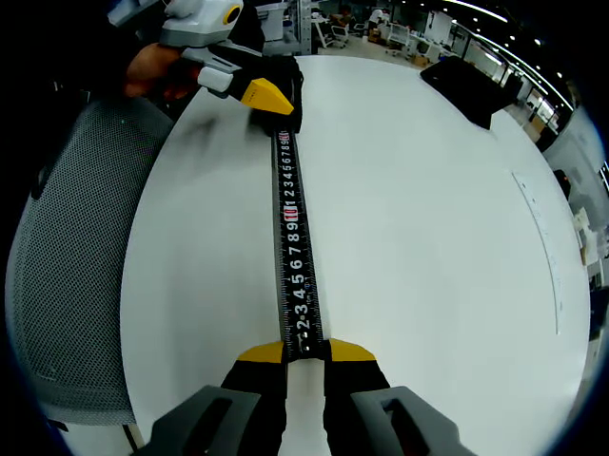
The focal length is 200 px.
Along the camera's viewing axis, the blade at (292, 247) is 13.1 centimetres out.
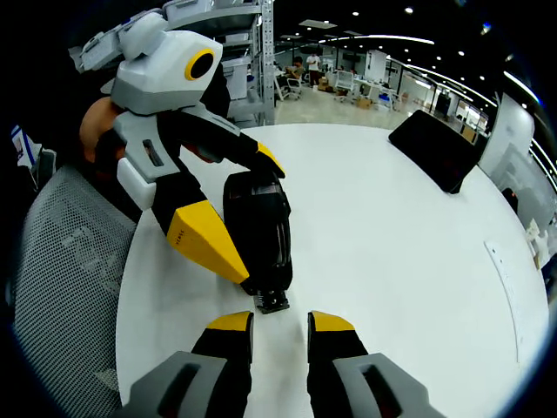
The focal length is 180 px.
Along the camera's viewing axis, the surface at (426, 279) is 15.7 centimetres out.
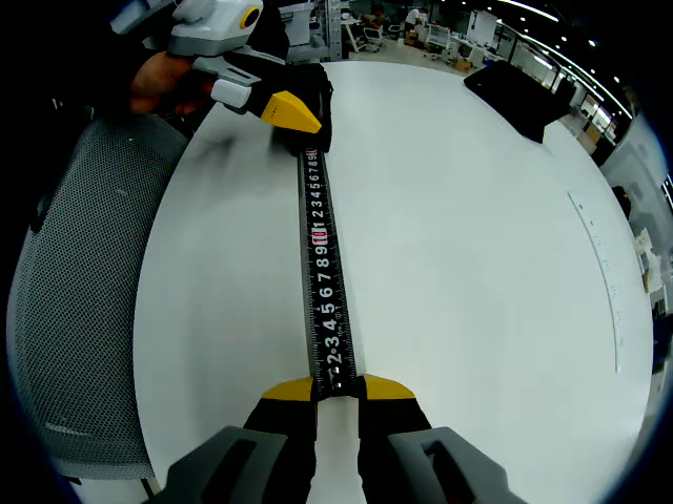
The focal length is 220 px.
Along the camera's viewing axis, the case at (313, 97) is 15.5 centimetres out.
